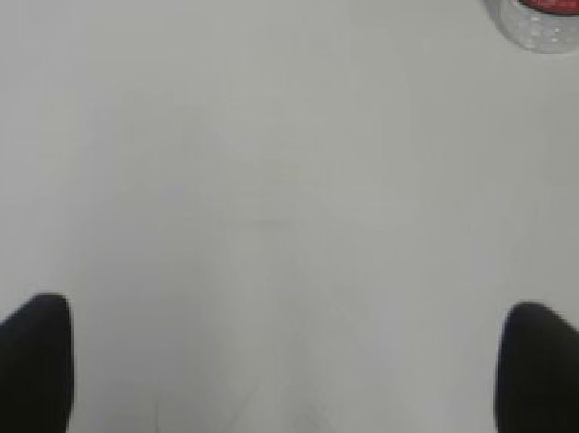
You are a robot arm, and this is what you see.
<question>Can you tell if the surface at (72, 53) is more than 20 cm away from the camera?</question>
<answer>yes</answer>
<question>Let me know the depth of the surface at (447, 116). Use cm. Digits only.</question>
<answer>44.4</answer>
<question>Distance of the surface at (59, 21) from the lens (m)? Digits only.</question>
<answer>0.505</answer>
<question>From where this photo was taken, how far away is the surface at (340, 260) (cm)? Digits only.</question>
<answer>39.0</answer>
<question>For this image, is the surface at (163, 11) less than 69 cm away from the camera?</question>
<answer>yes</answer>
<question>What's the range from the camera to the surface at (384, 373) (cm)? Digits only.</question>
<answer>35.5</answer>
